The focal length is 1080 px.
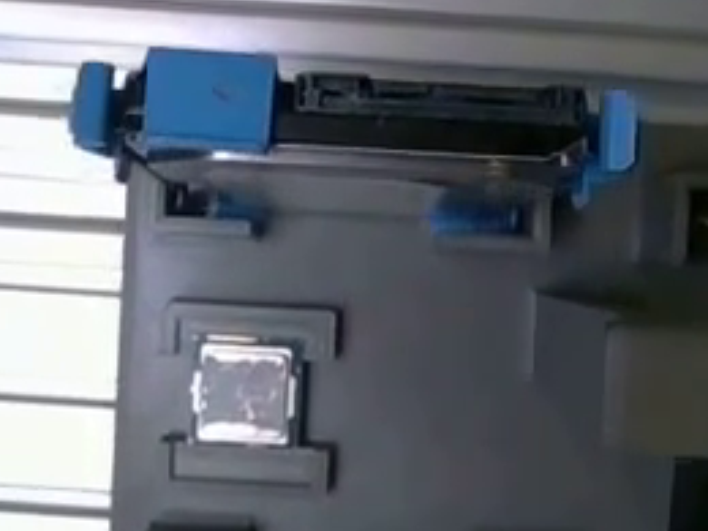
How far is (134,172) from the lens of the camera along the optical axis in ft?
1.216

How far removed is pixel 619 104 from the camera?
0.214m

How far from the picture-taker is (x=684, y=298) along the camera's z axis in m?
0.374

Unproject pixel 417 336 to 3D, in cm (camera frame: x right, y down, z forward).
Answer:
(2.2, 2.4, 37.2)

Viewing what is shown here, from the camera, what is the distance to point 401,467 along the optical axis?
0.373m

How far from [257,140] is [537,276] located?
0.177 meters

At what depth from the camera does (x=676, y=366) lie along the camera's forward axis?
236 mm

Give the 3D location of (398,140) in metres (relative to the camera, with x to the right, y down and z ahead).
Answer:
(0.009, -0.026, 0.224)

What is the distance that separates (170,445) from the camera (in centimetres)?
36.3

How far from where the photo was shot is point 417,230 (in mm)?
371

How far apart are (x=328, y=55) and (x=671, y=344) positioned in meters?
0.185

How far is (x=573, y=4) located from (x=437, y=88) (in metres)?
0.174

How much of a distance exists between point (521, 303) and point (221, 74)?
182mm

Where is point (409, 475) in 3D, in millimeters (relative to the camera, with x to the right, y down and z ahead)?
(19, 72, 373)

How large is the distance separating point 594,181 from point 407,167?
0.138 feet

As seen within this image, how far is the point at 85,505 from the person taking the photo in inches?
14.90

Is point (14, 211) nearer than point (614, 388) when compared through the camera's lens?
No

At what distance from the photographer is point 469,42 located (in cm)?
37.8

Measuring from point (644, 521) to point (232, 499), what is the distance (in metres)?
0.143
